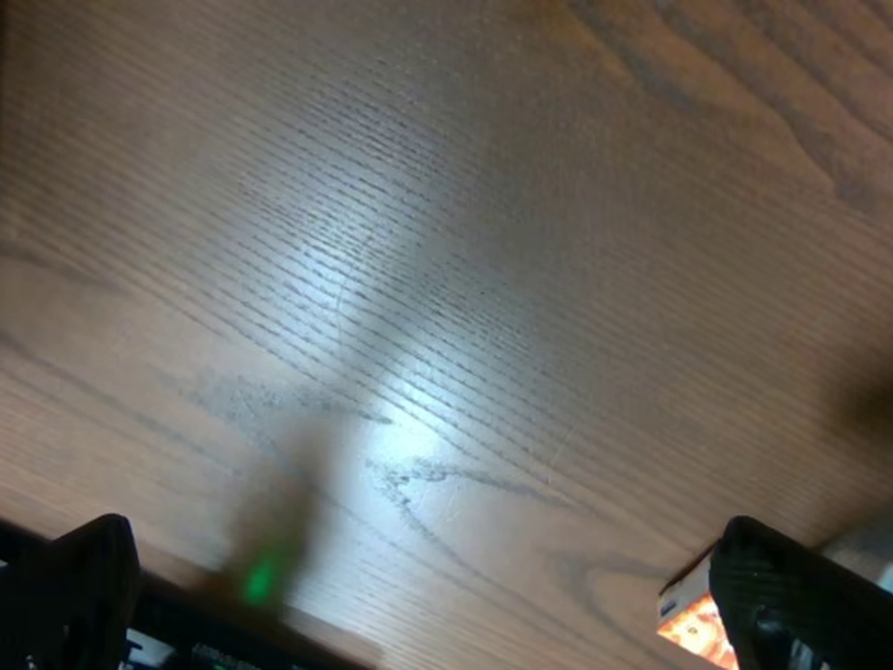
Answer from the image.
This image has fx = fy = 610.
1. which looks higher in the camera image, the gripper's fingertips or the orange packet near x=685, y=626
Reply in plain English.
In the camera image, the gripper's fingertips appear higher than the orange packet near x=685, y=626.
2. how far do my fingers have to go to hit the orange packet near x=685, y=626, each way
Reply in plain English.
About 142 mm right, 209 mm down and 150 mm forward.
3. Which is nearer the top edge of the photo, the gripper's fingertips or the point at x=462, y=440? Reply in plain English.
The point at x=462, y=440 is closer to the top edge than the gripper's fingertips.
